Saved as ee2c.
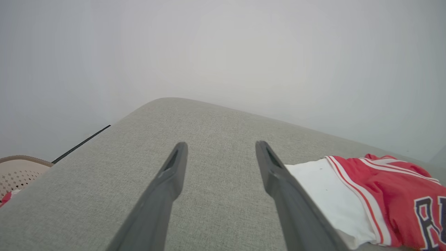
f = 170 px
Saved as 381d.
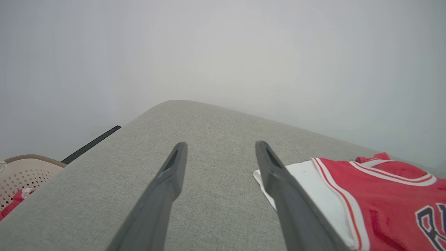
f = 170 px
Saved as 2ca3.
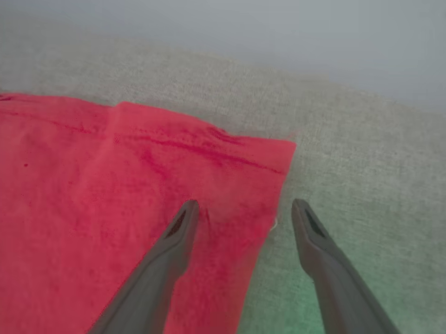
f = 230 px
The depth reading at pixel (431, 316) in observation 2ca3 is 107 millimetres.
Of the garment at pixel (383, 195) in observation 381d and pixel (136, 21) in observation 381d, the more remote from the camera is pixel (136, 21) in observation 381d.
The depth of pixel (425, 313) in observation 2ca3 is 107 millimetres.
